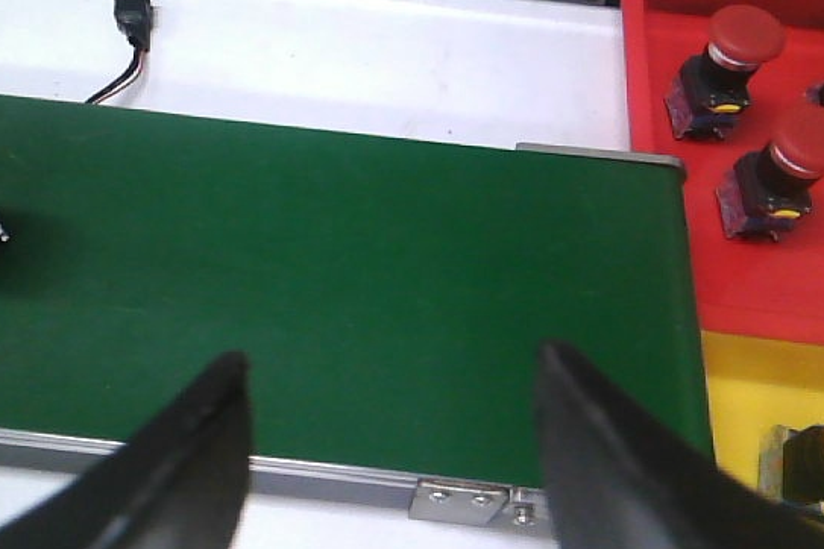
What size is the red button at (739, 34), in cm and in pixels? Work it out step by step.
Physical size ≈ 3.6 cm
Endpoints: (709, 34), (783, 34)
Apparent size = 783 − 709 = 74 px
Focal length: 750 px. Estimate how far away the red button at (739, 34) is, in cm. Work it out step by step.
Depth = focal length × physical size ÷ apparent size = 750 × 3.6 ÷ 74 = 36.5 cm
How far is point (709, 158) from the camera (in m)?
0.425
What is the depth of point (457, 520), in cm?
31.4
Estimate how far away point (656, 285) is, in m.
0.311
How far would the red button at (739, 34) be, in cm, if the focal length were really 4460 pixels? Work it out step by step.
Depth = focal length × physical size ÷ apparent size = 4460 × 3.6 ÷ 74 = 217.0 cm
